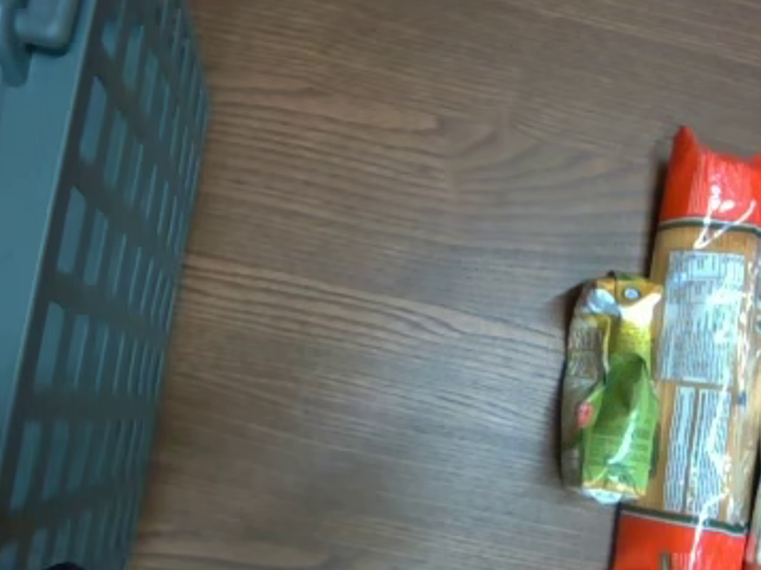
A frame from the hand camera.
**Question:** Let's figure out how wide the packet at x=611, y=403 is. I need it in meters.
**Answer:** 0.05 meters

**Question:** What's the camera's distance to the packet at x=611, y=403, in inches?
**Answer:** 15 inches

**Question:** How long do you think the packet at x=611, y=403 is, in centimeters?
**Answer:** 13 centimeters

